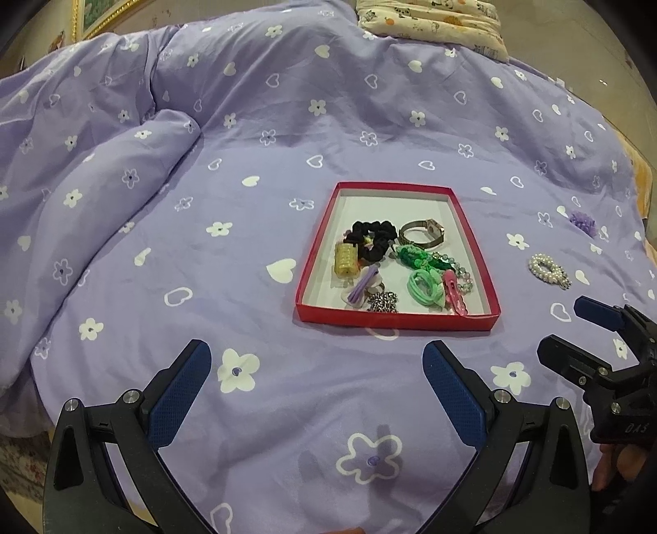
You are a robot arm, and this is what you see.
Prompt: How far away from the viewer does the spot at x=304, y=407 sit? A rough figure will do.
Response: 163 mm

Prompt: Quick check: how far is the spot at x=304, y=407 from the spot at x=200, y=311? A rough figure will do.
Response: 162 mm

Prompt: distance camera the spot at x=227, y=128
A rough figure will do.
Response: 565 mm

